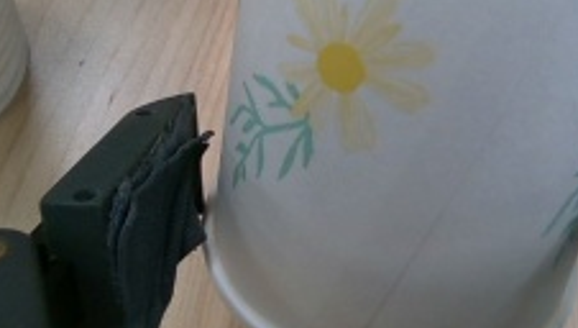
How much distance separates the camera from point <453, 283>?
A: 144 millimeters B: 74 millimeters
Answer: B
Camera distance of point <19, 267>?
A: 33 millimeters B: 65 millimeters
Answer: B
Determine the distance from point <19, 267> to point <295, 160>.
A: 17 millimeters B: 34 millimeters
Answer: B
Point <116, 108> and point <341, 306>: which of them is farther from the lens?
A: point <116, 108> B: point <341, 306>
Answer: A
